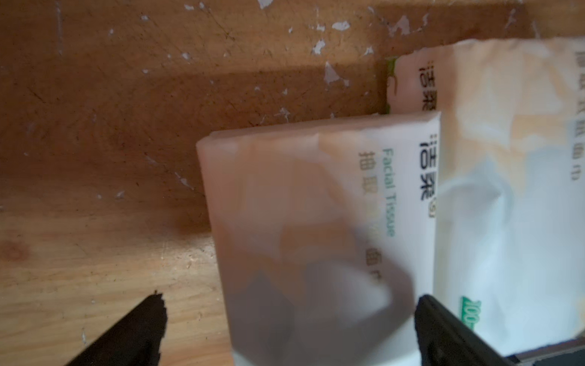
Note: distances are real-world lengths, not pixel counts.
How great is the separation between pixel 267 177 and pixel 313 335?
58mm

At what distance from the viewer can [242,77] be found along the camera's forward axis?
12.4cm

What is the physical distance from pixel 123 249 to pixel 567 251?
8.15 inches

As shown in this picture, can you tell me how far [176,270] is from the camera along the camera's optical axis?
0.141 metres

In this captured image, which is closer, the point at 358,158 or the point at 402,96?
the point at 358,158

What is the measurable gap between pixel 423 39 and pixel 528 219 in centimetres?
9.6

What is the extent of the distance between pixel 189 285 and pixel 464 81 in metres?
0.160

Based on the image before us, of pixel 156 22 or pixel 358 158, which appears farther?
pixel 156 22

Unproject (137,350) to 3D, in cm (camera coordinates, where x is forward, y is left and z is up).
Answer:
(8.3, 5.0, -5.0)

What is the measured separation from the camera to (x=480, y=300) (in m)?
0.112

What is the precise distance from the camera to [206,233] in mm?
140

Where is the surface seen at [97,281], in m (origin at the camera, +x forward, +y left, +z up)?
(0.134, 0.104, -0.048)

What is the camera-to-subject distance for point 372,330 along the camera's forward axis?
10.1cm

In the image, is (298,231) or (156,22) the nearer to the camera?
(298,231)

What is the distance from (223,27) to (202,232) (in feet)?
0.327

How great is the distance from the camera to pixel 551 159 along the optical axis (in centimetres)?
10.1

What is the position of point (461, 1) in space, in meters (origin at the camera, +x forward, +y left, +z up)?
(0.135, -0.094, 0.094)

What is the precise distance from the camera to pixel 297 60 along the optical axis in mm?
126

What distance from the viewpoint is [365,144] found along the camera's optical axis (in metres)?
0.087

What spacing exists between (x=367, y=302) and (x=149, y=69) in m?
0.134

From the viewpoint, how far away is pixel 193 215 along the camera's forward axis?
5.35 inches
